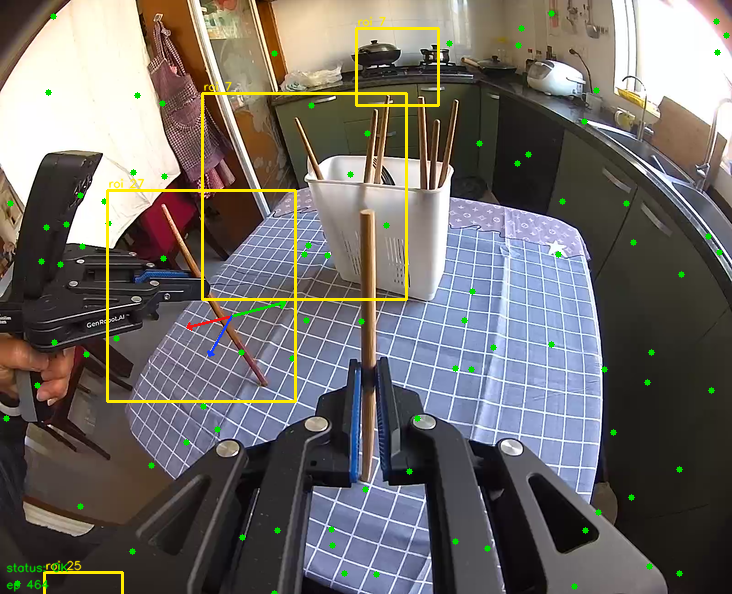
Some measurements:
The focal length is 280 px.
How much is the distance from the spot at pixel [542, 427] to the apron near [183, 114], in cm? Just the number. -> 147.7
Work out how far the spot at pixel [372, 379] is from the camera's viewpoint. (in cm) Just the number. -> 11.4
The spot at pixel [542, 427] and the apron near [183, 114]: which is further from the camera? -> apron near [183, 114]
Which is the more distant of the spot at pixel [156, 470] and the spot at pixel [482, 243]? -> spot at pixel [482, 243]
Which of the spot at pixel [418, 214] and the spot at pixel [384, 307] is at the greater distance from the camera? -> spot at pixel [384, 307]
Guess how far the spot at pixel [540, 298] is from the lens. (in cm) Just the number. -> 31.5
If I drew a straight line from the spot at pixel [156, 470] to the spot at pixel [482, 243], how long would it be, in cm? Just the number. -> 56.0
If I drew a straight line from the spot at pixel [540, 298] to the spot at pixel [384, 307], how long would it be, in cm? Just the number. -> 20.6
